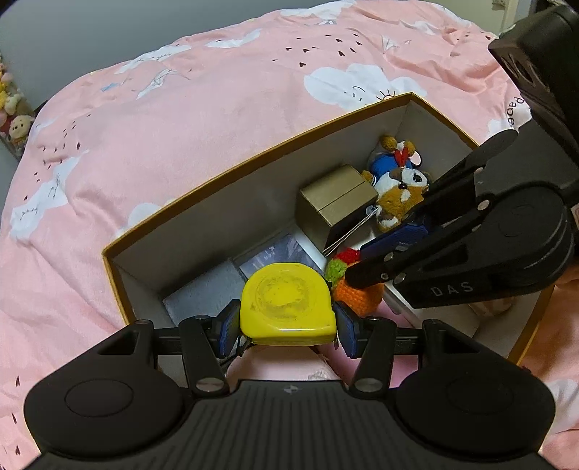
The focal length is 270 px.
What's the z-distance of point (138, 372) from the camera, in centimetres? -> 5.8
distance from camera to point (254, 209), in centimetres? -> 19.0
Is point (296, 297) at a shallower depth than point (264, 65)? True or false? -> true
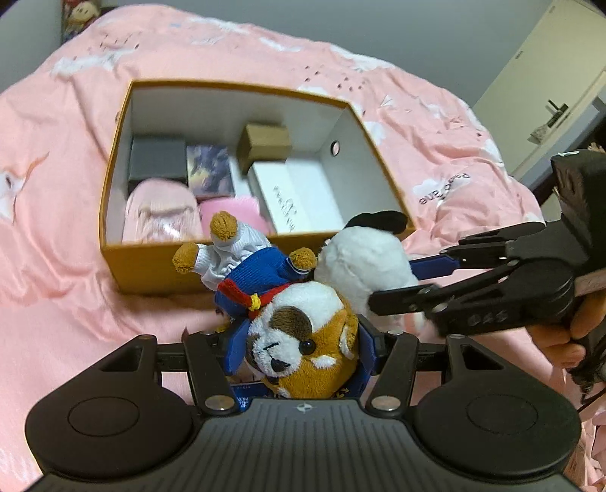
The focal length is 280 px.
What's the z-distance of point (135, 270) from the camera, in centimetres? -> 18.0
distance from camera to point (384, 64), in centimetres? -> 76.2
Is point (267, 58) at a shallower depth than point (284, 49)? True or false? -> true
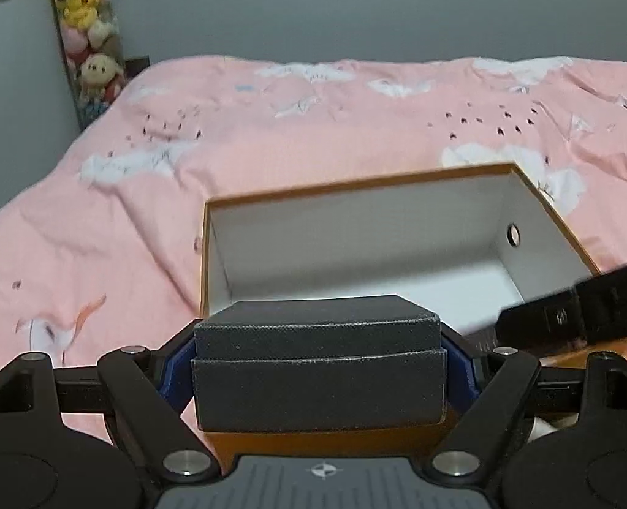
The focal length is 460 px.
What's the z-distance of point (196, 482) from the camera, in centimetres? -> 6.0
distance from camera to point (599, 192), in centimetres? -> 50.1
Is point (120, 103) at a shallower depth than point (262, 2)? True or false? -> true
